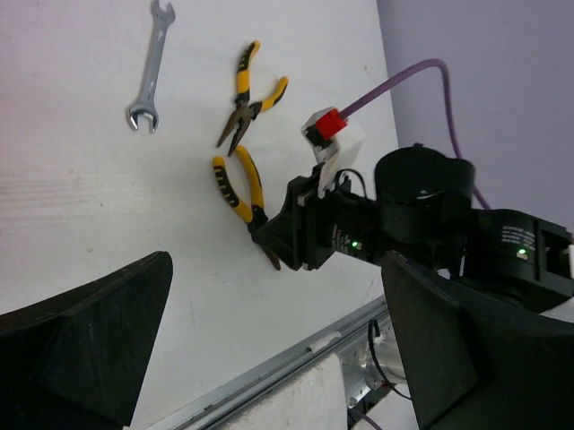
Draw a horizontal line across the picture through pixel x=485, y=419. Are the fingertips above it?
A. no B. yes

B

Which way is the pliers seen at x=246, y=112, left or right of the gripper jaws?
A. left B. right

A

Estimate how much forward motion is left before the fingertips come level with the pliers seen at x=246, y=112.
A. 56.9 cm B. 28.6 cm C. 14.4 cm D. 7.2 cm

B

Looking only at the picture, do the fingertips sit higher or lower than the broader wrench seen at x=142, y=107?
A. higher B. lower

B

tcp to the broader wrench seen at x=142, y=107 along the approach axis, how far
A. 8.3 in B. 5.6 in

A

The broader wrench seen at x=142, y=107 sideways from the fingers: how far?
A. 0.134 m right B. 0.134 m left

B

